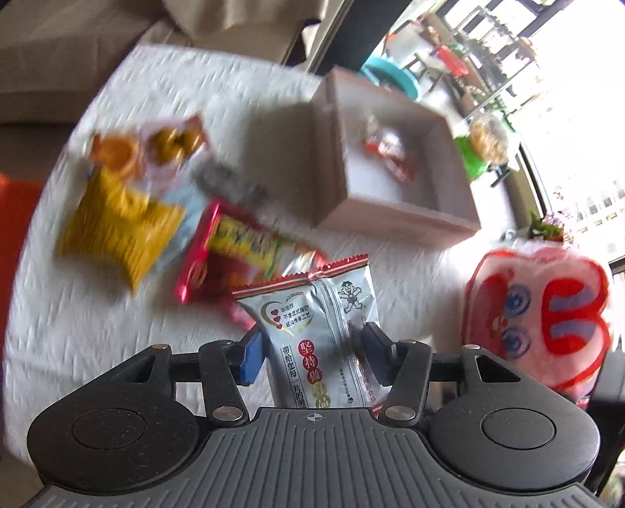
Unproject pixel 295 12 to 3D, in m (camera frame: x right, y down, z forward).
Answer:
(-0.034, -0.469, 0.411)

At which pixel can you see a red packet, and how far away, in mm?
[226, 254], 241 mm

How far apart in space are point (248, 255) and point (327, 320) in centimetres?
13.5

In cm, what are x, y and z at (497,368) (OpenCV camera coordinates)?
(5.8, 3.5, 7.4)

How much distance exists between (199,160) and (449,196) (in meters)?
0.325

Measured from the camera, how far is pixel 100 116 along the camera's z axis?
0.242m

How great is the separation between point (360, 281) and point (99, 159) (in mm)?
259

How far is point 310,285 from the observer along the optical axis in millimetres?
135

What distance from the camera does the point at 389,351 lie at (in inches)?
3.98

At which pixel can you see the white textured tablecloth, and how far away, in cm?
[78, 312], 18.8 cm

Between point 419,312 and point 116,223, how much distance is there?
12.69 inches

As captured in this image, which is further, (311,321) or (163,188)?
(163,188)

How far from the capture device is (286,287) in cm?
13.2

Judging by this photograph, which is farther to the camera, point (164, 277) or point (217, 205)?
point (217, 205)

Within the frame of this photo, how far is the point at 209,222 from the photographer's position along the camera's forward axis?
0.247m

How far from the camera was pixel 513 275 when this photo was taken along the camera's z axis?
28.6 centimetres

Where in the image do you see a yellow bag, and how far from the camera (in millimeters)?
(116, 231), 188 millimeters

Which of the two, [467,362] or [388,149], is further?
[388,149]

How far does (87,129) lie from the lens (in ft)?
0.758

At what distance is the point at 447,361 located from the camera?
0.283ft

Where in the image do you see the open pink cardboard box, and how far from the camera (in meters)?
[332,164], 0.281 meters
